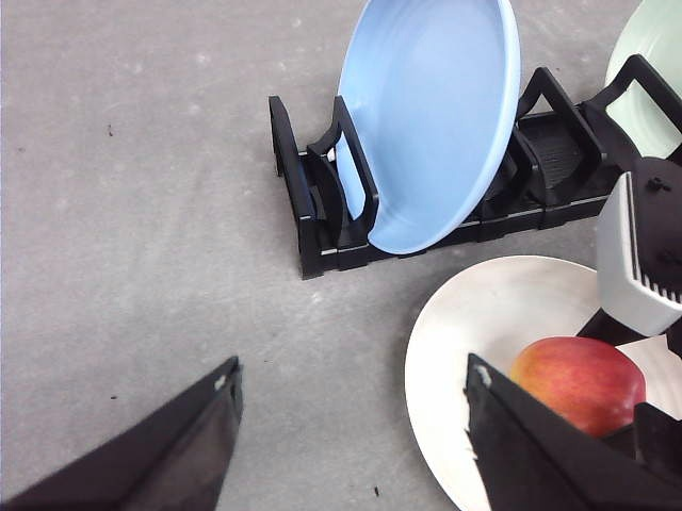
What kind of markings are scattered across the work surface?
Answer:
The work surface has small dark specks scattered across it.
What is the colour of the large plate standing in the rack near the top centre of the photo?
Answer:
The large plate standing in the rack is light blue.
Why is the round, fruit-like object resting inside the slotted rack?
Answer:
The round, fruit-like object is not inside the rack; it is resting on a plate.
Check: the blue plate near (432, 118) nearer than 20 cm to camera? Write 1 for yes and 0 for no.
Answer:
0
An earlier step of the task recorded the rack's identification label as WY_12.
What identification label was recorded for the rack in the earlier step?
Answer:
The identification label recorded for the rack was WY_12.
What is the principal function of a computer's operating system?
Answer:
An operating system manages the computer's hardware and provides services to the programs that run on it.
